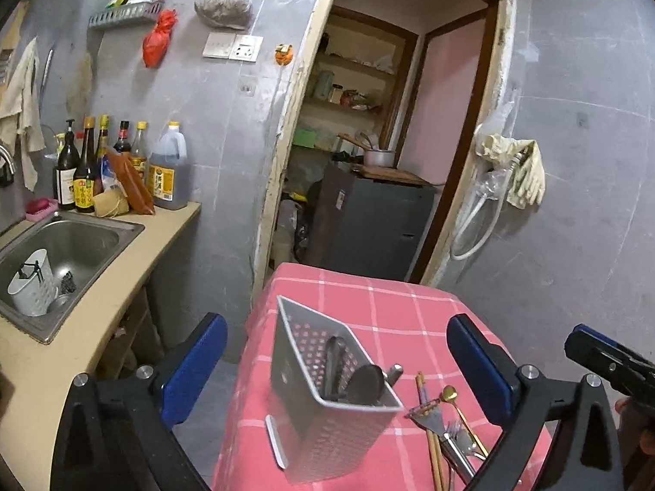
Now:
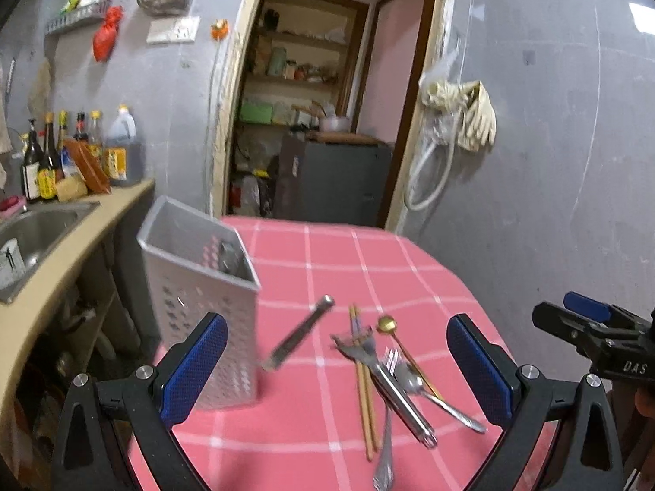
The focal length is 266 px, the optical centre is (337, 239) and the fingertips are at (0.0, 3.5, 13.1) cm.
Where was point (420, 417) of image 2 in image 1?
[472, 471]
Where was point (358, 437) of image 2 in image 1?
out of view
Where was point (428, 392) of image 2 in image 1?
[479, 453]
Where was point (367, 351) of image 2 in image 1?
[436, 421]
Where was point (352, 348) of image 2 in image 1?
[423, 418]
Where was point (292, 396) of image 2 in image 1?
[377, 464]
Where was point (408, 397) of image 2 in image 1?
[466, 458]
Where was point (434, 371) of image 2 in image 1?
[484, 434]
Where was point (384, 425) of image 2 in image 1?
[449, 482]
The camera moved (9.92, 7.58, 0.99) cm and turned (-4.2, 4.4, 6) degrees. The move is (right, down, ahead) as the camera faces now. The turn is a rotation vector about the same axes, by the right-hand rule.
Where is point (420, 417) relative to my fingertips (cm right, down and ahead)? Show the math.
In image 1: (472, 471)
Lens distortion: too large to triangulate
Estimated depth ~ 21.4 cm
Right of the camera ~ 8.3 cm
Down from the camera ~ 17.9 cm
From the fingertips = (right, down, depth) - fingertips = (8.3, 17.9, 21.4) - (0.0, 3.5, 13.1) = (8.3, 14.4, 8.3) cm
Would closing now pinch that exact spot? no
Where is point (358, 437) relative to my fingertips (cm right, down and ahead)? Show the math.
In image 1: out of view, so can't triangulate
Estimated depth ~ 19.5 cm
Right of the camera ~ 1.9 cm
Down from the camera ~ 18.3 cm
From the fingertips = (right, down, depth) - fingertips = (1.9, 18.3, 19.5) - (0.0, 3.5, 13.1) = (1.9, 14.8, 6.4) cm
Would closing now pinch that exact spot? no
